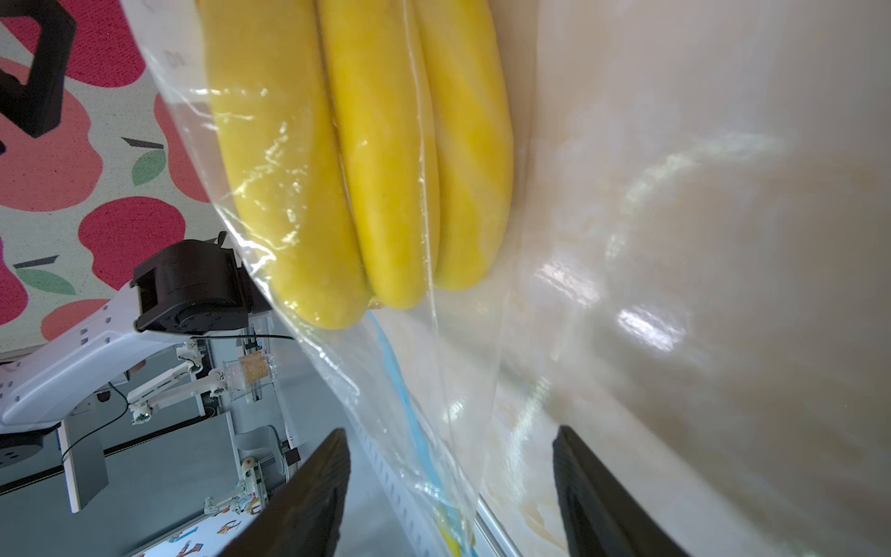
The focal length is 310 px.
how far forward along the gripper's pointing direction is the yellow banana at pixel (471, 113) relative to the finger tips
approx. 5.1 cm
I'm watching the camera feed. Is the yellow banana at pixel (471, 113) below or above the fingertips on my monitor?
above
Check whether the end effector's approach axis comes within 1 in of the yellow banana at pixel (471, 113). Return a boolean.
false
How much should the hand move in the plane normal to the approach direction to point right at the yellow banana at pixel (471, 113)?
0.7 cm to the right / 8.5 cm up
